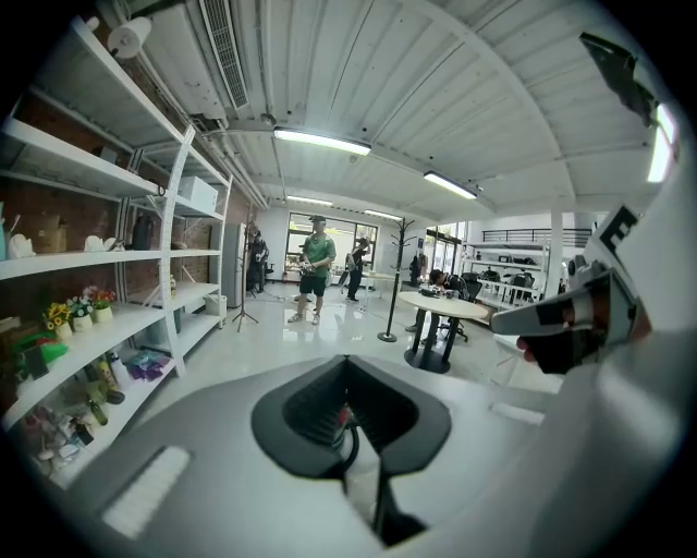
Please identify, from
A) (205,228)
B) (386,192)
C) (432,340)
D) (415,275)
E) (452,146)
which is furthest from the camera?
(415,275)

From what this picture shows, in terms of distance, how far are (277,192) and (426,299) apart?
490.5cm

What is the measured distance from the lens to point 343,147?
1652 millimetres

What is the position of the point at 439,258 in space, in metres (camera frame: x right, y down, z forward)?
(3.240, -0.819, 5.445)

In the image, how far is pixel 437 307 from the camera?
4.294 ft

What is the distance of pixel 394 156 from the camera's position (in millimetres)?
2048

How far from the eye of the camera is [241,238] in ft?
7.79

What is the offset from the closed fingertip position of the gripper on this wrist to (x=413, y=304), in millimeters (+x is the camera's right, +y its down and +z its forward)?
(554, 147, 1267)

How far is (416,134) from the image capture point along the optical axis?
1.64 meters

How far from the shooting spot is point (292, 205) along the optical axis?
4962 mm

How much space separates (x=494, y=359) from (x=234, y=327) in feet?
11.43

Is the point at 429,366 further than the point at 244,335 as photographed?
No

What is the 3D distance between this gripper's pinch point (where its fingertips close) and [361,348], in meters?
1.91

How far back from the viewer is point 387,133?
5.682 ft

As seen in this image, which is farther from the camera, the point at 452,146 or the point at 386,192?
the point at 386,192

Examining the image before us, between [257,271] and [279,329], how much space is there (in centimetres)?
238.2

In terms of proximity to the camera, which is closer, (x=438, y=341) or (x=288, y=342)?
(x=288, y=342)

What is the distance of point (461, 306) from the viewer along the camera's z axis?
1.45 meters

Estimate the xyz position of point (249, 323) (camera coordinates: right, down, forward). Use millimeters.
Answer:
(-1383, 581, 2081)

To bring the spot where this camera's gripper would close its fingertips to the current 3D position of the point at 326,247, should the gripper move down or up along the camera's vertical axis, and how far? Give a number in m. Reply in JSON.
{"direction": "up", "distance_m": 0.532}

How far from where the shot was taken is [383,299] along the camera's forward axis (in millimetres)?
4670

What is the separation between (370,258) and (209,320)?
4.80m

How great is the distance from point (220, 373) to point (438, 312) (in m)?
1.85

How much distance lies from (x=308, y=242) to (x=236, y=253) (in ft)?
4.00

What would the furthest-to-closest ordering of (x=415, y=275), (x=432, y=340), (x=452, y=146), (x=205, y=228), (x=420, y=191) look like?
1. (x=415, y=275)
2. (x=420, y=191)
3. (x=205, y=228)
4. (x=452, y=146)
5. (x=432, y=340)

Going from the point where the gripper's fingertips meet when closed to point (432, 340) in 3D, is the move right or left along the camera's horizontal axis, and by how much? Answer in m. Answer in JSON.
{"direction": "right", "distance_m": 0.802}

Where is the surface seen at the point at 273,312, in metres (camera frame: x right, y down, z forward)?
(-1.266, 0.518, 2.635)
